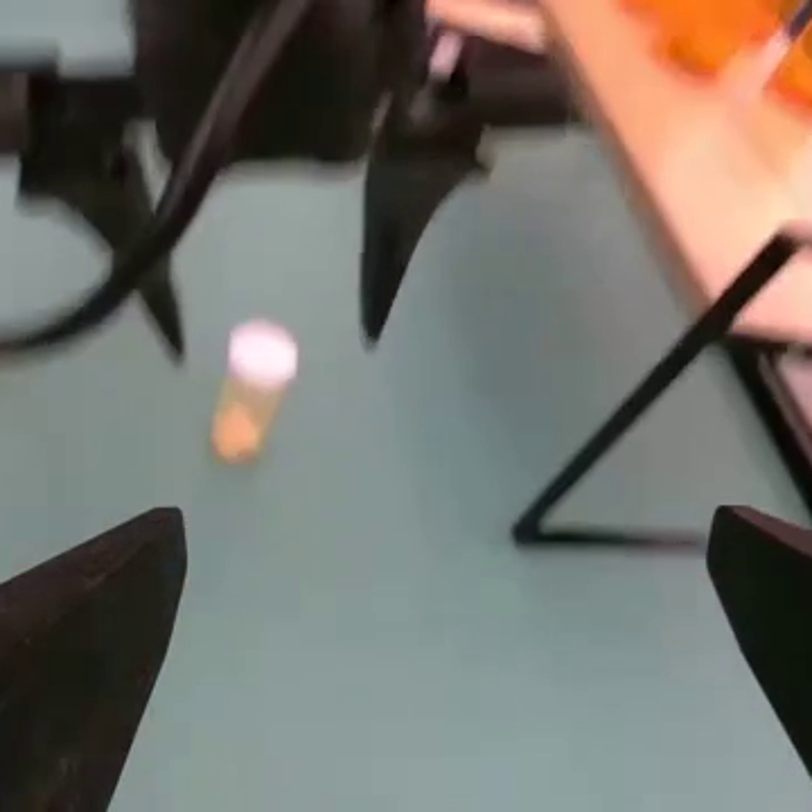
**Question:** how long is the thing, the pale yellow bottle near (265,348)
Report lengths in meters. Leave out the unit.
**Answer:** 0.061

